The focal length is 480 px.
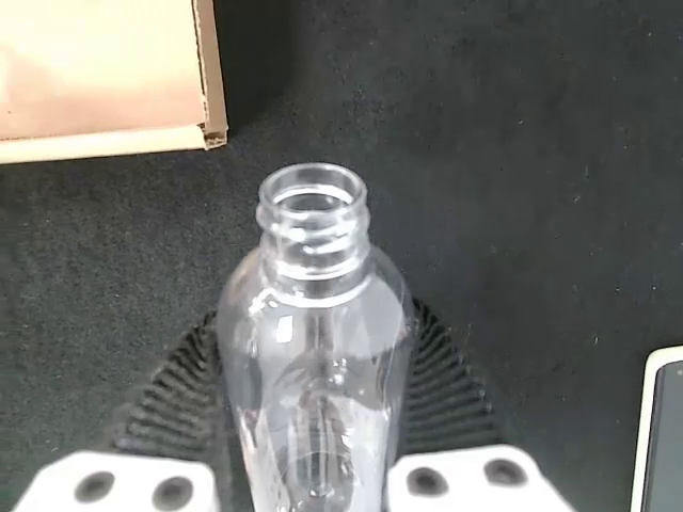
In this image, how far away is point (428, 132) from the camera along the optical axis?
20.6 centimetres

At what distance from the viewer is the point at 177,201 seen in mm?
207

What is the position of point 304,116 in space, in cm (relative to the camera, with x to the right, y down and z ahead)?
(-1.3, -5.6, 20.1)

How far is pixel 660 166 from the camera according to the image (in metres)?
0.217

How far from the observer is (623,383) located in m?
0.246

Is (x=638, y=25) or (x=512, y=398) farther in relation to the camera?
(x=512, y=398)

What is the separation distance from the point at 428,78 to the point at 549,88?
5.2 cm

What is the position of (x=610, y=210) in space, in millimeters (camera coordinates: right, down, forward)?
(125, -18, 221)

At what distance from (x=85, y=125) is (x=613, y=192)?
0.744 feet

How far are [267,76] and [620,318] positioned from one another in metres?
0.199

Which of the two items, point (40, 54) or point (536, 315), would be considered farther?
point (536, 315)

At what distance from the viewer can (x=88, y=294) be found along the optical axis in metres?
0.216

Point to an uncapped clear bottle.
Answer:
[315, 267]

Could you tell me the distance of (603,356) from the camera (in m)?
0.241

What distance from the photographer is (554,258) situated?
8.87 inches

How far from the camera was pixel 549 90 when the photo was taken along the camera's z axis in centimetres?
20.5

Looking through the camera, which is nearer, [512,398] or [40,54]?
[40,54]
